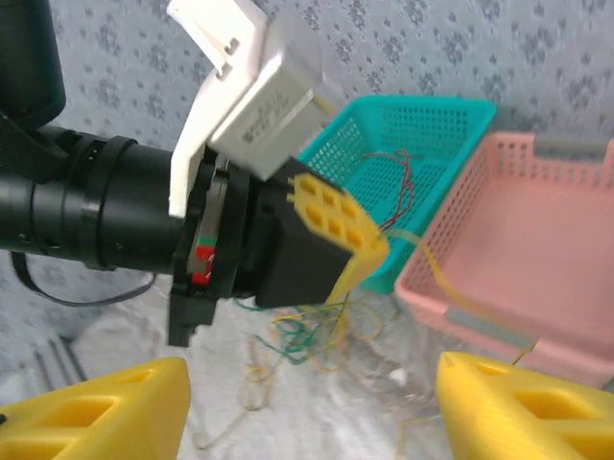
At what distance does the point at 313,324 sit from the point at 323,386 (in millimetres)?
91

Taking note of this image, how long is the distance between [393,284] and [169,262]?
14.55 inches

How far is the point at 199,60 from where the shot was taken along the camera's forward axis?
75.5cm

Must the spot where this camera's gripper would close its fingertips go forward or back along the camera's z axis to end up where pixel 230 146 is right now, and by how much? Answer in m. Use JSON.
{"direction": "forward", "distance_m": 0.025}

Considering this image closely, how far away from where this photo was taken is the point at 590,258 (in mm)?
441

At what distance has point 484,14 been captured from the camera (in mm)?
512

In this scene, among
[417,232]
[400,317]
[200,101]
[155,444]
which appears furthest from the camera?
[400,317]

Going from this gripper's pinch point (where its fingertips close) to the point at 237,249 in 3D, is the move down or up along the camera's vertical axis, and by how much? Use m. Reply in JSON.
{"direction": "up", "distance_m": 0.029}

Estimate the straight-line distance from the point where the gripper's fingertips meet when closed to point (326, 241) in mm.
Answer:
74

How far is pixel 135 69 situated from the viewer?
0.680m

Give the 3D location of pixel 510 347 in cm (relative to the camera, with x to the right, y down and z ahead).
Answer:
(19.4, 11.2, 35.6)

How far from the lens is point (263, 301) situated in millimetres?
179

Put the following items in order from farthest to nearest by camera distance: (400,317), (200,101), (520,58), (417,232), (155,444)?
(520,58)
(400,317)
(417,232)
(200,101)
(155,444)

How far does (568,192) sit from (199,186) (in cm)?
53.9

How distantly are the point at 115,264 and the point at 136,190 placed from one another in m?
0.036

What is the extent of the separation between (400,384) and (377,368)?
0.110 ft

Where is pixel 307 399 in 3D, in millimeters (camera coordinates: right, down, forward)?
(-1, 207, 457)

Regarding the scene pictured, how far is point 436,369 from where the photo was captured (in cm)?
42.6

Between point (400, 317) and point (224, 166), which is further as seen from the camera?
point (400, 317)

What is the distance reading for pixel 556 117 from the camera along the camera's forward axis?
54.5 cm

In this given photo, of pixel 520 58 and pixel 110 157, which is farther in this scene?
pixel 520 58

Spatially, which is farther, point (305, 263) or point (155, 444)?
point (305, 263)

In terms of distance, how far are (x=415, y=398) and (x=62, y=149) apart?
0.406 m

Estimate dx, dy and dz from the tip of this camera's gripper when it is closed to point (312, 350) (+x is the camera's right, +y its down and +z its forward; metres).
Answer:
(0.004, 0.125, 0.406)

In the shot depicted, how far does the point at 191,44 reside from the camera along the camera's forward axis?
2.411ft

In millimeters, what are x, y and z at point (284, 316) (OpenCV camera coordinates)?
(-35, 126, 549)

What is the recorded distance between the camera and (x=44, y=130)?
14.1cm
